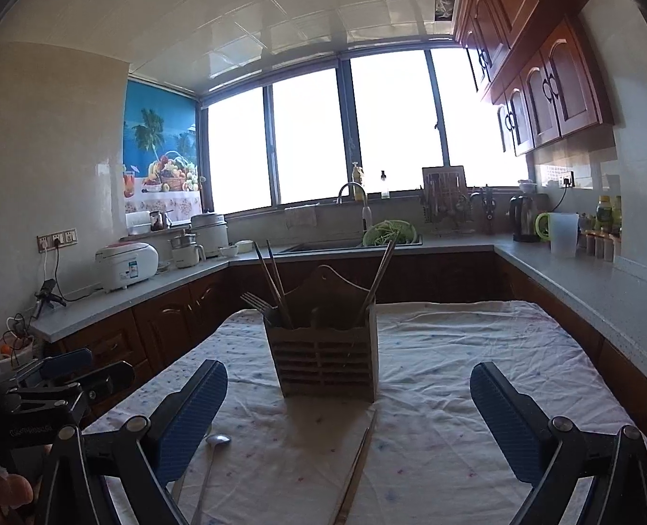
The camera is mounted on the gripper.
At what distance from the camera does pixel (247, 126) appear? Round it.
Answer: Approximately 227 cm
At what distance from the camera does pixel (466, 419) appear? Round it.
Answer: Approximately 29 cm
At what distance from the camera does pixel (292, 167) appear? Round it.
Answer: Approximately 224 cm
